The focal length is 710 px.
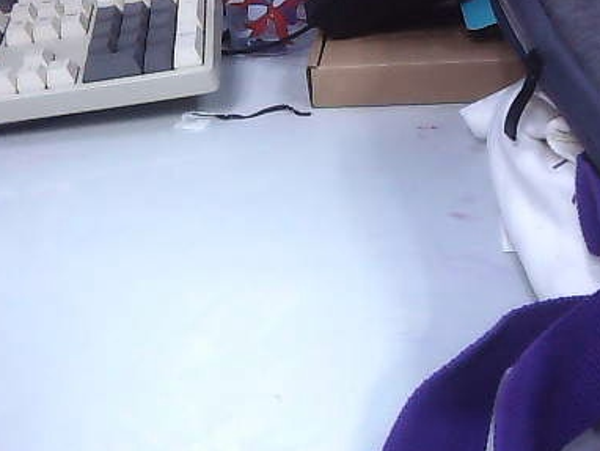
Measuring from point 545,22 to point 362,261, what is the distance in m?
0.126

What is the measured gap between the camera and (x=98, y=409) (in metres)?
0.278

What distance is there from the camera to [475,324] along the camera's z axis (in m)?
0.302

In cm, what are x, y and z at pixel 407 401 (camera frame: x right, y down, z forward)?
(3.7, 6.1, 24.9)

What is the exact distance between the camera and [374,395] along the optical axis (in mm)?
275

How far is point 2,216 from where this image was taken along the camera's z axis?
39.8 cm

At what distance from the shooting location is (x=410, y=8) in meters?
0.460

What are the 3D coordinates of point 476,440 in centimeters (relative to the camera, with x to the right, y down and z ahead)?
(6.1, 7.5, 25.0)

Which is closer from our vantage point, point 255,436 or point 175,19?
point 255,436

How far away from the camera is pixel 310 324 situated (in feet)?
1.014

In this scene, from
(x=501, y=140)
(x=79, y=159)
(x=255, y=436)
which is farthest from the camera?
(x=79, y=159)

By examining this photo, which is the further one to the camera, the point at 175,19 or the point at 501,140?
the point at 175,19

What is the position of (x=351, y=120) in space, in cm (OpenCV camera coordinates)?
(3.1, -6.5, 45.1)

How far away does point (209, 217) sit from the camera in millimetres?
380

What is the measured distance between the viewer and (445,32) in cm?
46.7

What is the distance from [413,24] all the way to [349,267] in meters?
0.208

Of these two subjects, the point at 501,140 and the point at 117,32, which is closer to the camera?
the point at 501,140

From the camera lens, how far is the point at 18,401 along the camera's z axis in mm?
285

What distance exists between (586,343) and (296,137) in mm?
244

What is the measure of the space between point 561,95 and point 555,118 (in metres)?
0.017

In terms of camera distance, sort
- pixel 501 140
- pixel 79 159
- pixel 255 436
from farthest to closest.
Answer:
1. pixel 79 159
2. pixel 501 140
3. pixel 255 436

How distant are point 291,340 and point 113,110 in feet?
0.858

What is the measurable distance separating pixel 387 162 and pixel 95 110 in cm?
21.5
